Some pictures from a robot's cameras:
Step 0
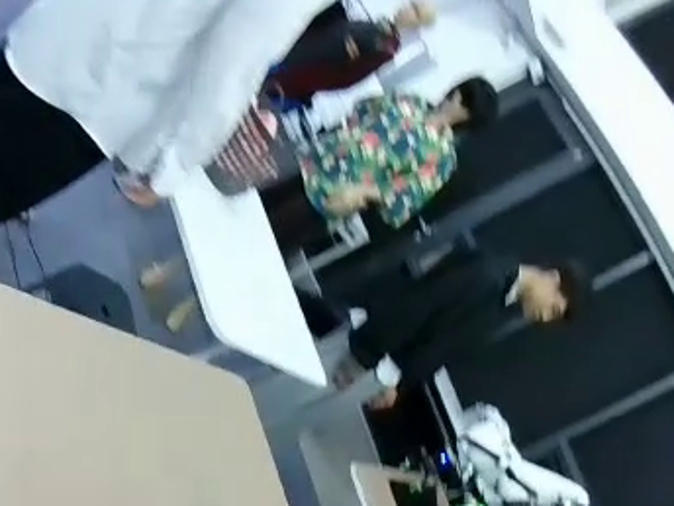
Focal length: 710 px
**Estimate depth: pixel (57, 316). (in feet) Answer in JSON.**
{"estimate_ft": 2.9}

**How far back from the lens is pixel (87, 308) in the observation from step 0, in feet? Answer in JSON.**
{"estimate_ft": 6.0}

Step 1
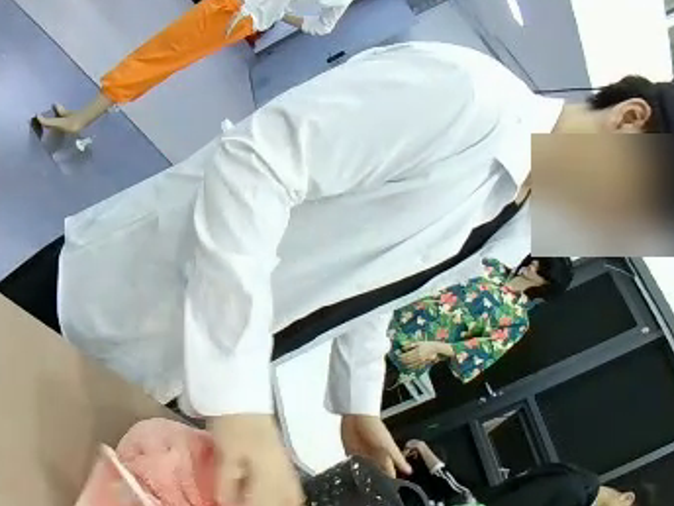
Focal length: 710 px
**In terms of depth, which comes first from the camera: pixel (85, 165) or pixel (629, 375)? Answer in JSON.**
{"estimate": "pixel (85, 165)"}

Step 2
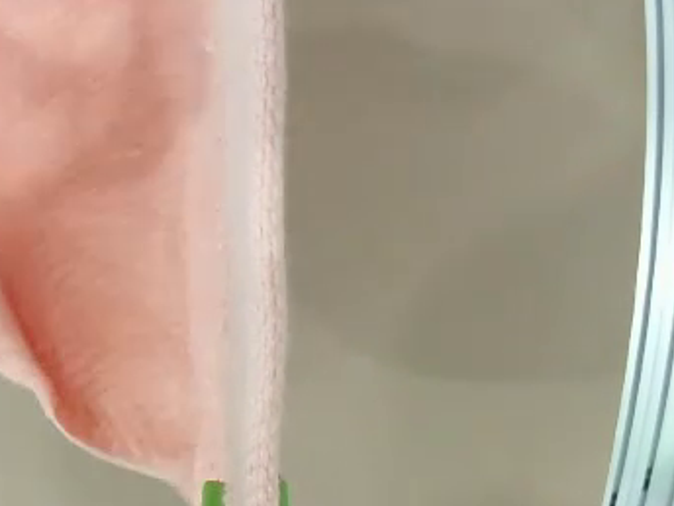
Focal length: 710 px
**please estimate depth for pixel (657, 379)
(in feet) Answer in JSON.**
{"estimate_ft": 1.9}

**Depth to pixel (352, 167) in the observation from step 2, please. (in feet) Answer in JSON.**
{"estimate_ft": 1.5}

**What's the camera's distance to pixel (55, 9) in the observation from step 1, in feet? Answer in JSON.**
{"estimate_ft": 11.7}

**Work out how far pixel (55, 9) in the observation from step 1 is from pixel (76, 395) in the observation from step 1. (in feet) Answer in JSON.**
{"estimate_ft": 11.2}

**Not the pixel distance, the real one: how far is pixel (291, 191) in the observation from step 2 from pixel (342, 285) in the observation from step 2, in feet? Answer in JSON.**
{"estimate_ft": 0.2}

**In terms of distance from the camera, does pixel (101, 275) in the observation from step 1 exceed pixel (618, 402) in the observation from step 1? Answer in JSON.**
{"estimate": false}

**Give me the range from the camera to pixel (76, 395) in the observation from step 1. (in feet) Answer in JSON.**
{"estimate_ft": 2.6}

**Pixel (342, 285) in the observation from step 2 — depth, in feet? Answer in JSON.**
{"estimate_ft": 1.5}

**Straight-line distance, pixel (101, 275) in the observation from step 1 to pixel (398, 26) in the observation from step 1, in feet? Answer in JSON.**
{"estimate_ft": 18.1}

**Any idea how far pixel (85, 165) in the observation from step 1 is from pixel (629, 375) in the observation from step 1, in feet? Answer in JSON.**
{"estimate_ft": 13.3}

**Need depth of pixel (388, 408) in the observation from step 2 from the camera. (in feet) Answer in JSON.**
{"estimate_ft": 1.5}

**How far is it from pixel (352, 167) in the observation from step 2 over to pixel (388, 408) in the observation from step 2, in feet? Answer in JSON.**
{"estimate_ft": 0.5}

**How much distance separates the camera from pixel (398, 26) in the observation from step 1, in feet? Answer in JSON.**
{"estimate_ft": 19.6}

